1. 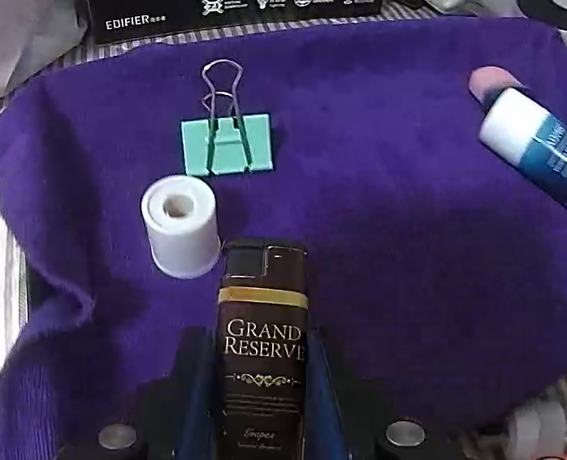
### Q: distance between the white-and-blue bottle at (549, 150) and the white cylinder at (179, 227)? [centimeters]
Around 18.4 cm.

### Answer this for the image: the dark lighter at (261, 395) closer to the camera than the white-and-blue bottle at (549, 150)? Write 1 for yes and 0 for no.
1

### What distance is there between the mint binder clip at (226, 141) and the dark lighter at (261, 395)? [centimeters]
Around 14.6 cm.

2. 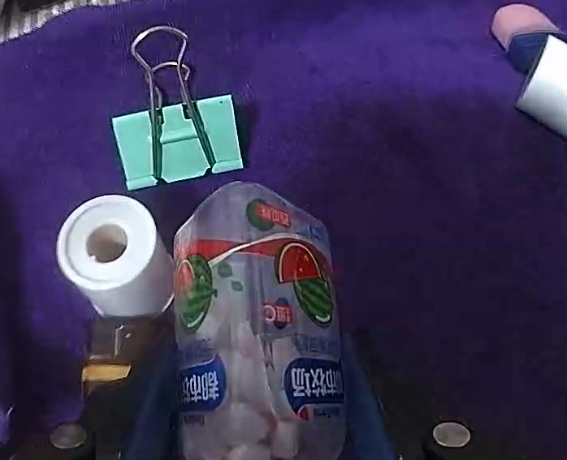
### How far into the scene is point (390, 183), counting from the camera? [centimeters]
Around 17.5 cm.

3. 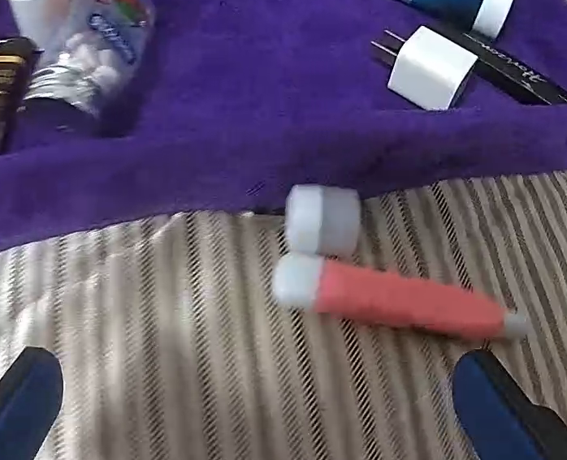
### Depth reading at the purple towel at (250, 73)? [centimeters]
Around 20.5 cm.

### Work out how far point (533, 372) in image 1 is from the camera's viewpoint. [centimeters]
Around 18.3 cm.

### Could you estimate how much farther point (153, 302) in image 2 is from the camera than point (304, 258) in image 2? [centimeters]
Around 3.6 cm.

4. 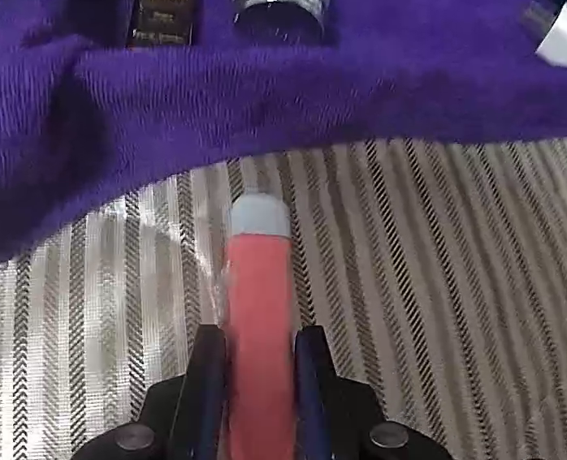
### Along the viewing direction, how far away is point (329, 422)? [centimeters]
Around 8.6 cm.

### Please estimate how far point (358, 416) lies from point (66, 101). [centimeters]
Around 9.9 cm.

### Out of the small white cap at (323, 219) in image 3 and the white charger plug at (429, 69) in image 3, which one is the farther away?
The white charger plug.

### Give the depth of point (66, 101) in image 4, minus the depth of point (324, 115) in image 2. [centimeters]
-7.4 cm.

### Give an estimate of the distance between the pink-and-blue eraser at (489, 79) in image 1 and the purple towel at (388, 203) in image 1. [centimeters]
Around 11.5 cm.

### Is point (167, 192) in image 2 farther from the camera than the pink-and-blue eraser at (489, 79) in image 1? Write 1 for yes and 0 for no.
0

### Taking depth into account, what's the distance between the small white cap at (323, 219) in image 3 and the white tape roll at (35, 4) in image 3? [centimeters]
Around 15.7 cm.

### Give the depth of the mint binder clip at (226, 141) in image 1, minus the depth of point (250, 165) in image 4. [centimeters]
7.4 cm.

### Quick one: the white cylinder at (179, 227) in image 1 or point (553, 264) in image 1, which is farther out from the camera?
Point (553, 264) in image 1.

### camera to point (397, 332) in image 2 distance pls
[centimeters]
Around 15.0 cm.

